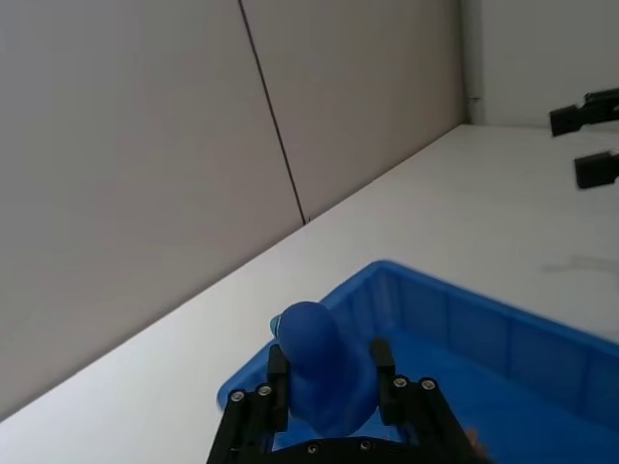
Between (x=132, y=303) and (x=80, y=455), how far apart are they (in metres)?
0.155

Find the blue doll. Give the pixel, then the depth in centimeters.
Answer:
(319, 365), 15.2 centimeters

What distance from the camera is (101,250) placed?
0.406 metres

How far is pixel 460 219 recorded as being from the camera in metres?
0.491

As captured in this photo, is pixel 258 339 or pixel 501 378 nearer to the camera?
pixel 501 378

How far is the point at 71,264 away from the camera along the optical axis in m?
0.390

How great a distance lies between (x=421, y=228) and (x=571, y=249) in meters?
0.160

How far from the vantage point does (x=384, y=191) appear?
23.65 inches

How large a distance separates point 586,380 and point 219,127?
1.345 feet

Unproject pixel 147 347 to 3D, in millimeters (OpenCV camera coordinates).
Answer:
(-169, 120, 414)

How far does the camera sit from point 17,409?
0.382m

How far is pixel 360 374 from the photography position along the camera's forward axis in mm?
159

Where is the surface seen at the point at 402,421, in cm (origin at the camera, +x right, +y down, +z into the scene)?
(3.5, 7.1, 14.9)

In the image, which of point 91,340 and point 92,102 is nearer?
point 92,102

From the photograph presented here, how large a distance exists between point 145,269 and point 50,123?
17.2 centimetres

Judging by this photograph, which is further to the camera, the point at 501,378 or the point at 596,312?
the point at 596,312

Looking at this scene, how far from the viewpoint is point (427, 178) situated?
1.982ft

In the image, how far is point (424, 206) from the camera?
1.762 feet

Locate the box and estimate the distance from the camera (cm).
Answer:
(510, 331), 26.3 cm
